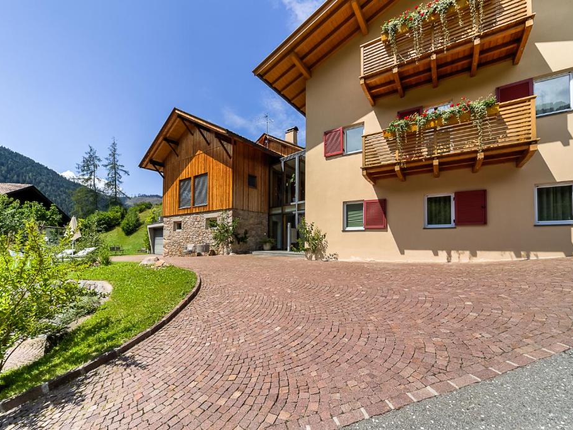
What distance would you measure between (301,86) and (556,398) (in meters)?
15.0

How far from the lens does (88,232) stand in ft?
50.1

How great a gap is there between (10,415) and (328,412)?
3.79 meters

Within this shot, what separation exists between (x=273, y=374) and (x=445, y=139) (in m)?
8.87

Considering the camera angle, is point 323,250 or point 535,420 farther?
point 323,250

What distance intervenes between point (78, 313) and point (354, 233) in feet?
31.1

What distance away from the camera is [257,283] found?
7.33 metres

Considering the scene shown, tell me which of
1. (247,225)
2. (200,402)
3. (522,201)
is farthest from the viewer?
(247,225)

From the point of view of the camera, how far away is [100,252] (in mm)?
13903

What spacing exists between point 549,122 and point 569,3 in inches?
155

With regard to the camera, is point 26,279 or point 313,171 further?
point 313,171

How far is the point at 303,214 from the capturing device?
1602 cm

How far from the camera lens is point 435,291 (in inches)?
206

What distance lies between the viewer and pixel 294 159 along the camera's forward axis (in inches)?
705

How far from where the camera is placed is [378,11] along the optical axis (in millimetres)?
10842

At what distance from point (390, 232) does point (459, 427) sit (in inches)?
333

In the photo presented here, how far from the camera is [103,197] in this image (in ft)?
159

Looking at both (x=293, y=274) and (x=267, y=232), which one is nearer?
(x=293, y=274)

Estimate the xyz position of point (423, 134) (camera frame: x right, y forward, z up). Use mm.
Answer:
(4842, 8593, 2837)

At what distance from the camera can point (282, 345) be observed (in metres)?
3.75

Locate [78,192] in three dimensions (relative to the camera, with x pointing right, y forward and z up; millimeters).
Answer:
(-38639, 46279, 4308)

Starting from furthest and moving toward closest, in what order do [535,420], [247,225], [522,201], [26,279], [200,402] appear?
[247,225] → [522,201] → [26,279] → [200,402] → [535,420]

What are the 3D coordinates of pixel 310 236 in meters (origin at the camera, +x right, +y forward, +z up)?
(1.17, 12.00, -1.02)
